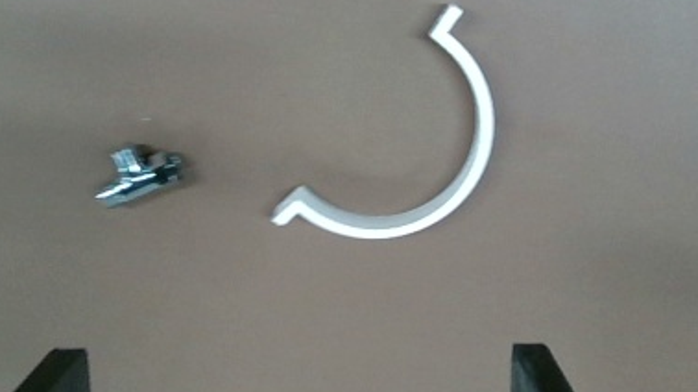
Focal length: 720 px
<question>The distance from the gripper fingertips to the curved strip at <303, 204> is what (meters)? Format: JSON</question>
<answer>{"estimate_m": 0.339}</answer>
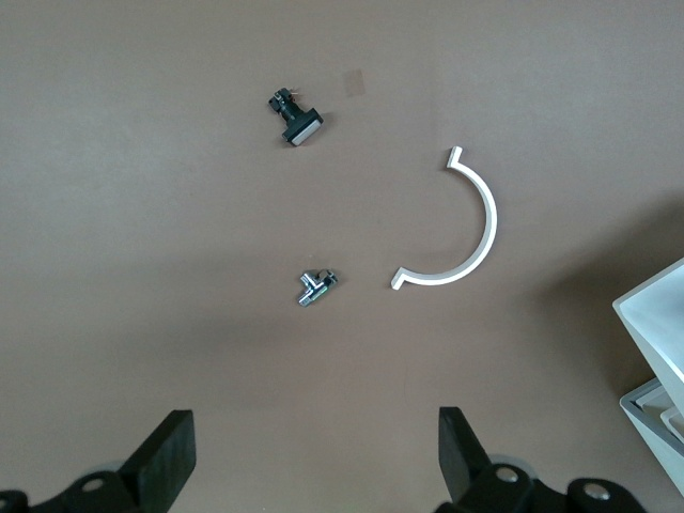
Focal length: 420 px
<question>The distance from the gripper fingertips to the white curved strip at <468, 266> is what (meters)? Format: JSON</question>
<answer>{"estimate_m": 0.406}</answer>
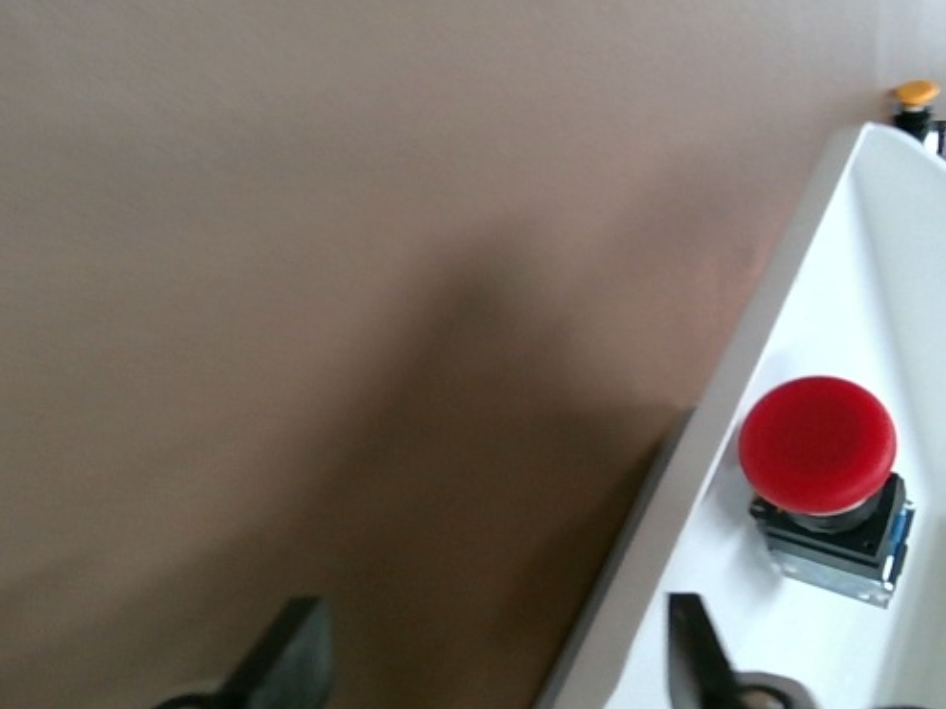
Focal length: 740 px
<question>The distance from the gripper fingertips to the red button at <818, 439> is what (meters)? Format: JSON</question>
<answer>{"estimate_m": 0.091}</answer>
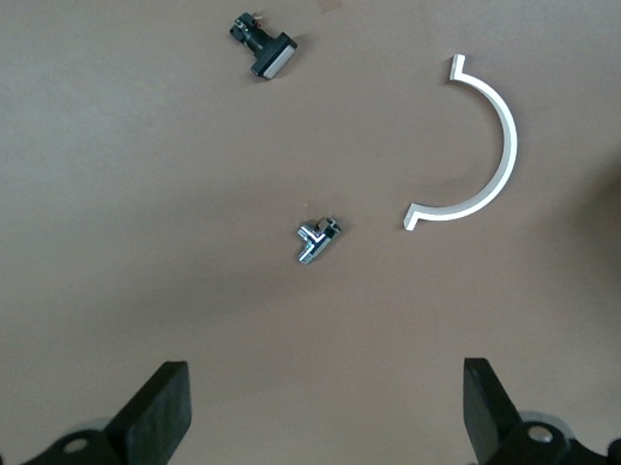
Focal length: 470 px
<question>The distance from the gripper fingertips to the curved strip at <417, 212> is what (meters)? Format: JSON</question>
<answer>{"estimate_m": 0.358}</answer>
